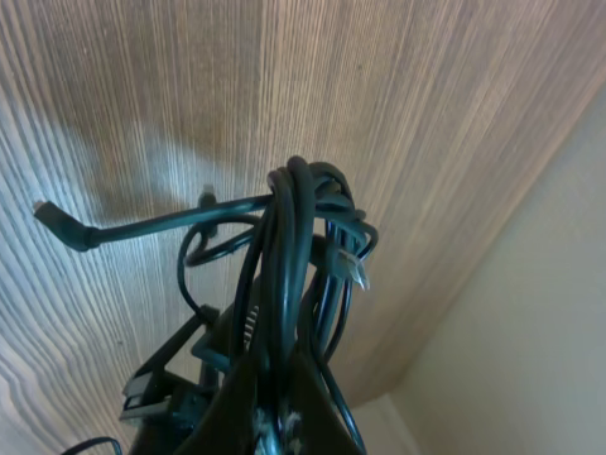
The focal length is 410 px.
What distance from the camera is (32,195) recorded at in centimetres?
25.6

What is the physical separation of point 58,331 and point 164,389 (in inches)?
6.80

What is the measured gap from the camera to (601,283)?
50.3 centimetres

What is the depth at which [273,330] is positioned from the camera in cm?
9.0

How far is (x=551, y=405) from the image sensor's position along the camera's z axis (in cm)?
60.3

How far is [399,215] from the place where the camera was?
46.0 cm

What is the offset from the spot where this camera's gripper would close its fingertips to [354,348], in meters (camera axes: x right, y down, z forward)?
(0.091, 0.167, 0.592)

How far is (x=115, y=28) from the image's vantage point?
0.694 ft

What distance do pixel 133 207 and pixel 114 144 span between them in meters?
0.057

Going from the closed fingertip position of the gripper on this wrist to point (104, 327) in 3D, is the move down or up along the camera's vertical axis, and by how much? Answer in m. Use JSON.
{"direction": "down", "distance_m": 0.063}

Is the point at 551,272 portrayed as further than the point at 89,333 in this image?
Yes

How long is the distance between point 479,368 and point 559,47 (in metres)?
0.529

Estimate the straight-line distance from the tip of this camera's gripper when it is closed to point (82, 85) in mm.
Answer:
209

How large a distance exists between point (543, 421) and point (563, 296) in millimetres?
209

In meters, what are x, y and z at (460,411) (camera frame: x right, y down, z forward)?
(0.293, 0.345, 0.783)

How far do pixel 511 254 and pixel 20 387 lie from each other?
2.079 ft

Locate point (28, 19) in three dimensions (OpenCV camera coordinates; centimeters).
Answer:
(-13.6, -10.3, 19.2)

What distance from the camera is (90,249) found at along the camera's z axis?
307 mm

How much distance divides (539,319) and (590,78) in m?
0.322

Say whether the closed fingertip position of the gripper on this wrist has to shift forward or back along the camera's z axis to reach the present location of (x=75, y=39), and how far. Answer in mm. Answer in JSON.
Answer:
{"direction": "forward", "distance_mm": 112}

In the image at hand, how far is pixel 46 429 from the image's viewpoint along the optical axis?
0.469 meters

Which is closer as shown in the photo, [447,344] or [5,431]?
[5,431]

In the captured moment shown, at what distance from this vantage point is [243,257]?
1.296 ft

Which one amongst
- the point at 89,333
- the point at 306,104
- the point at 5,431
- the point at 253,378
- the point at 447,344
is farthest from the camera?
the point at 447,344

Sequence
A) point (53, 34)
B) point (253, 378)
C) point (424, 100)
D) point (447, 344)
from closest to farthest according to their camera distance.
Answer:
point (253, 378) < point (53, 34) < point (424, 100) < point (447, 344)

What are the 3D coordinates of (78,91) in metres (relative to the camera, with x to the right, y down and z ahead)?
(-0.129, -0.078, 0.225)
